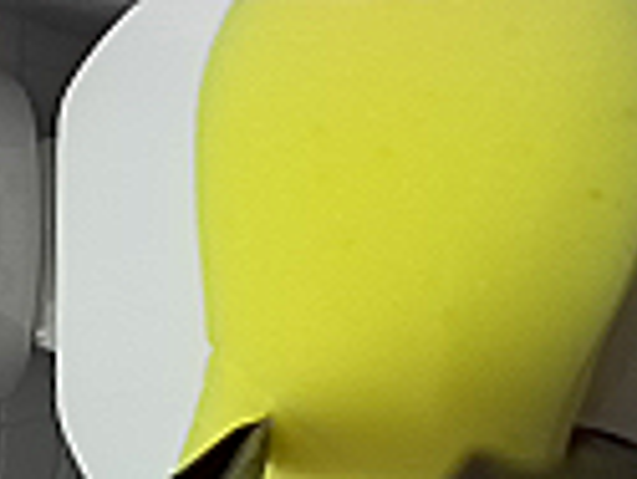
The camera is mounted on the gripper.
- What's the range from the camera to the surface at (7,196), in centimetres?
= 34.9
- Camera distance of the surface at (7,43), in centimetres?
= 53.9
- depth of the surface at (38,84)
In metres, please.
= 0.570
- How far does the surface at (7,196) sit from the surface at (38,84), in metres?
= 0.295
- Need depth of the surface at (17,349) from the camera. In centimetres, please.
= 36.1
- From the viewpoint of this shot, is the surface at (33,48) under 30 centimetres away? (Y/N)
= N.
